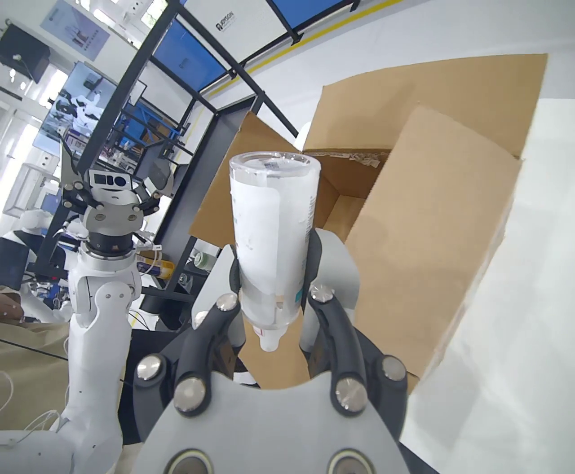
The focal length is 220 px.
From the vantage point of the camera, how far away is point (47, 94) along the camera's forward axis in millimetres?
2662

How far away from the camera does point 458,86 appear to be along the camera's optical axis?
0.773 ft

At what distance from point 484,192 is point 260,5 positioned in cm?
303.0

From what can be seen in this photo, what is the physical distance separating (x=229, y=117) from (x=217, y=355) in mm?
973

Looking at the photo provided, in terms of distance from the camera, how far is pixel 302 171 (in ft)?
0.28

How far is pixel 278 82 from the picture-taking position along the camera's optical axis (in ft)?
7.49

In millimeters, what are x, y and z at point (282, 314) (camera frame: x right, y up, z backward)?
(2, -41, -116)

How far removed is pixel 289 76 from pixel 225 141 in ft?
6.35

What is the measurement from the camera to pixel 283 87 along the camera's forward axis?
2180mm

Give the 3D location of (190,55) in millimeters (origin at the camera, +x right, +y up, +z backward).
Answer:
(-1236, 2577, -2888)

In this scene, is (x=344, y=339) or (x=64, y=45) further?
(x=64, y=45)

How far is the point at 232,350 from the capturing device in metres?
0.09

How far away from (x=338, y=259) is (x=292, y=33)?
3088 millimetres

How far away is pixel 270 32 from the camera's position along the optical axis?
2318 mm

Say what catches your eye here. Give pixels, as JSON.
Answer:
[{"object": "clear white bottle", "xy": [270, 228]}]

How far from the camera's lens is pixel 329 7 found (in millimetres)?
1857

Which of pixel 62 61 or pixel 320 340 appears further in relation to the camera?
pixel 62 61

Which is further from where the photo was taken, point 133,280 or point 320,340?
point 133,280
